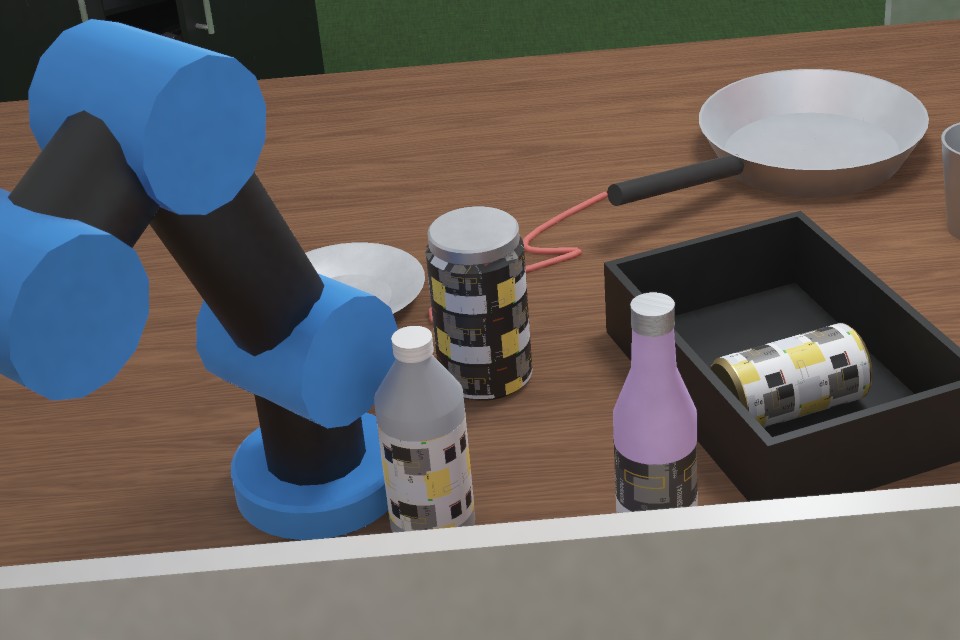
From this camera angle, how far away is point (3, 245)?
986 millimetres

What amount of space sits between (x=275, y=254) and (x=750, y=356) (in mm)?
416

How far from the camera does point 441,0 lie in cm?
390.1

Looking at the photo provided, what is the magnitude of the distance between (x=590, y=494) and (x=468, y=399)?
17.2cm

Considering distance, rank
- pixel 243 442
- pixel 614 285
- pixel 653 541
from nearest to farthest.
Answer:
1. pixel 653 541
2. pixel 243 442
3. pixel 614 285

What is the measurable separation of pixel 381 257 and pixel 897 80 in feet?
2.23

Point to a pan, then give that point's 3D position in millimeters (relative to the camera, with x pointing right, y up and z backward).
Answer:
(798, 136), at (349, 201, -1819)

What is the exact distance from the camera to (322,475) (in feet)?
4.31

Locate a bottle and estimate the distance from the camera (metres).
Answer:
(654, 417), 1.163 metres

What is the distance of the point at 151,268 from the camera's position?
1690 mm

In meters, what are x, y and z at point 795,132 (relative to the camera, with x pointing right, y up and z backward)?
(0.347, 0.206, -1.828)

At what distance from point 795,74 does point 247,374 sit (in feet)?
2.84

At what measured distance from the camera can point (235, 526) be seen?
1.34 m

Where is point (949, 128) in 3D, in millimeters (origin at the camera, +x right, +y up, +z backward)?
(454, 185, -1608)

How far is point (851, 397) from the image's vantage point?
4.536 ft

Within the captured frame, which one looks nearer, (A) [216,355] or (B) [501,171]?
(A) [216,355]

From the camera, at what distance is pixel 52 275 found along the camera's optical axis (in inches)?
38.44

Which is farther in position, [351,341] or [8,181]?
[8,181]

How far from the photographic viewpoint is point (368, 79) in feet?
6.68
